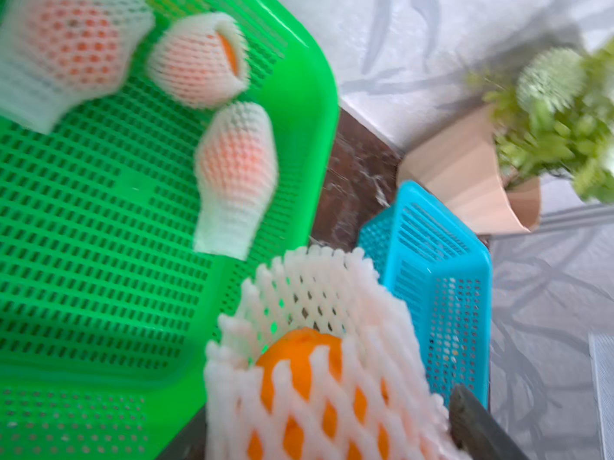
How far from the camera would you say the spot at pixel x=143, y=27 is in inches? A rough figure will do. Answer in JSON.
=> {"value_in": 10}
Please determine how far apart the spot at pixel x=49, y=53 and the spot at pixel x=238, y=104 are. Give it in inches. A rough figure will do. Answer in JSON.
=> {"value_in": 5}
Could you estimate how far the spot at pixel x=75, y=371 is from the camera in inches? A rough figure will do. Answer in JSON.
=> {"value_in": 10}
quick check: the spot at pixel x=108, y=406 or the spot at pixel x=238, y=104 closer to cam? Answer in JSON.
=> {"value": "spot at pixel x=108, y=406"}
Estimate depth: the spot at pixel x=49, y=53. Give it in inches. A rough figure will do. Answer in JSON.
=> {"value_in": 9}
